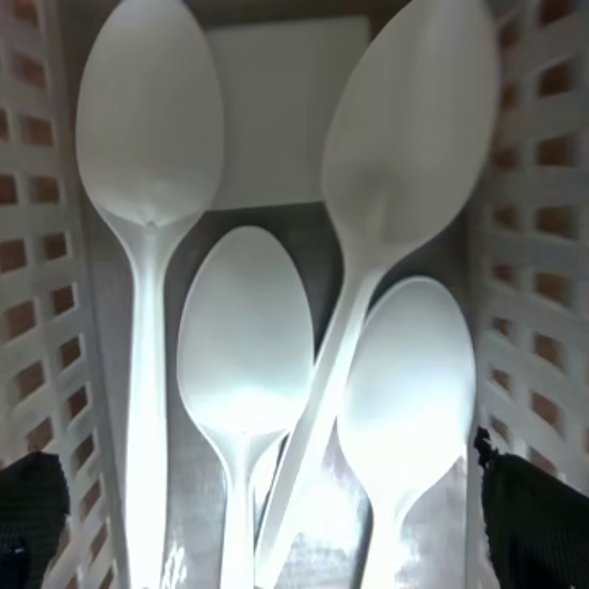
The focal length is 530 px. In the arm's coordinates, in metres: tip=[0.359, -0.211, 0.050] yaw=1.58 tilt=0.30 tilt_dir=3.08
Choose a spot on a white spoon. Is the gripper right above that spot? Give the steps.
White spoon: pixel (403, 426)
Spot straight below the gripper: (259, 386)
Gap right in the picture ≈ 0.041 m
Gap up in the picture ≈ -0.012 m
Picture right, in the arm's axes = (cos(yaw), sin(yaw)) = (cos(1.58), sin(1.58)) = (-0.009, 1.000)
Picture up, in the arm's axes = (-sin(yaw), cos(yaw)) = (-1.000, -0.009)
Move = gap right × picture right + gap up × picture up = 0.041 × (-0.009, 1.000) + (-0.012) × (-1.000, -0.009) = (0.012, 0.041) m
Target = tip + move = (0.359, -0.211) + (0.012, 0.041) = (0.371, -0.170) m
Distance to move = √(0.012² + 0.041²) = 0.043 m
Lined up (within 0.02 m)? 0.043 ≥ 0.02, so no
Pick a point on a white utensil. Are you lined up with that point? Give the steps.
White utensil: pixel (149, 136)
Spot straight below the gripper: (259, 386)
Gap right in the picture ≈ -0.029 m
Gap up in the picture ≈ 0.067 m
Picture right, in the arm's axes = (cos(yaw), sin(yaw)) = (cos(1.58), sin(1.58)) = (-0.009, 1.000)
Picture up, in the arm's axes = (-sin(yaw), cos(yaw)) = (-1.000, -0.009)
Move = gap right × picture right + gap up × picture up = -0.029 × (-0.009, 1.000) + 0.067 × (-1.000, -0.009) = (-0.067, -0.030) m
Target = tip + move = (0.359, -0.211) + (-0.067, -0.030) = (0.292, -0.241) m
Distance to move = √((-0.067)² + (-0.030)²) = 0.073 m
Lined up (within 0.02 m)? 0.073 ≥ 0.02, so no
